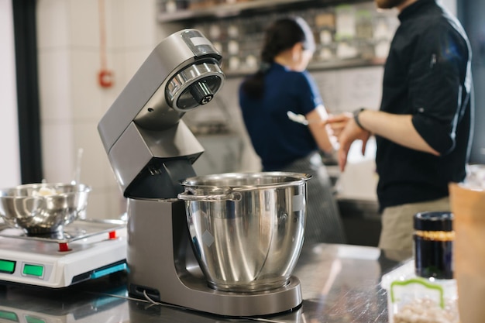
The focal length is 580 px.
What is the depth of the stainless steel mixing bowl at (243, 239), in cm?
90.0
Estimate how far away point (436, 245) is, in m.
1.048
